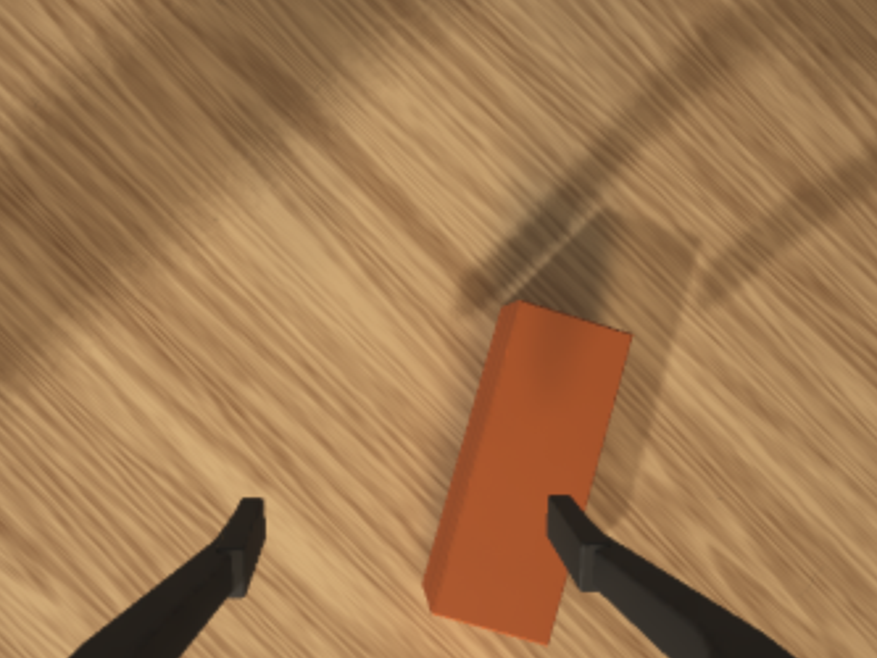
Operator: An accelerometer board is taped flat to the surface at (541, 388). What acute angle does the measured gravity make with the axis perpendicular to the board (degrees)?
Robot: 0°.
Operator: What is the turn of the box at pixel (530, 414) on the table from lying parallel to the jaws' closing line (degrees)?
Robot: 73°.
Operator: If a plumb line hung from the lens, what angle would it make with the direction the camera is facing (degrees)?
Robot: 9°.
